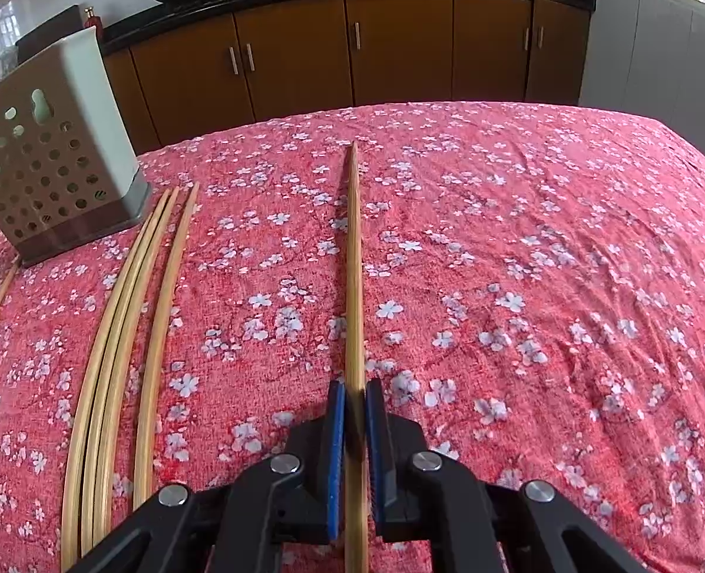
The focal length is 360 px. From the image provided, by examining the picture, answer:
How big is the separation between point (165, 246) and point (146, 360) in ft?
0.291

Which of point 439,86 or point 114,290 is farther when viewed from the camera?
point 439,86

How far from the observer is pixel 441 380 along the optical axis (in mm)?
134

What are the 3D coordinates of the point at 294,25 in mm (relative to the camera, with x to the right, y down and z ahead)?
(-201, -911, 1018)

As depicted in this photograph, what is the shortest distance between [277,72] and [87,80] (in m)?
1.177

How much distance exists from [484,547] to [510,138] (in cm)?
31.0

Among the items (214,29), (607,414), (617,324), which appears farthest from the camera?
(214,29)

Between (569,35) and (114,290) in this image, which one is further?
(569,35)

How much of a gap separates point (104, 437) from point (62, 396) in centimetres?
4.7

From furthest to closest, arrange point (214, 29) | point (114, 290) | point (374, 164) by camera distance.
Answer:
point (214, 29)
point (374, 164)
point (114, 290)

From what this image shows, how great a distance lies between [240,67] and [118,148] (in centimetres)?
113.7

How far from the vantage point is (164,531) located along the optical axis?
49 millimetres

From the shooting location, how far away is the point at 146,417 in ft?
0.404

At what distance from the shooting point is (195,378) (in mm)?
140

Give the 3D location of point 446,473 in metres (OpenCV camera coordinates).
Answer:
(0.020, 0.039, 0.067)

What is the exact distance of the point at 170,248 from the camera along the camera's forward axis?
0.202m

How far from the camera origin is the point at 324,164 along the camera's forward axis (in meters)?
0.253

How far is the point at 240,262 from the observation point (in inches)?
7.38

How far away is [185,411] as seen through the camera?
0.131 metres

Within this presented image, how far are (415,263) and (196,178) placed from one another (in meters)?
0.189

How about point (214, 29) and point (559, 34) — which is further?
point (559, 34)

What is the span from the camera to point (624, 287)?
15.6 cm

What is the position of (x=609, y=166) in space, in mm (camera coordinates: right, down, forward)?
(225, -108, 250)
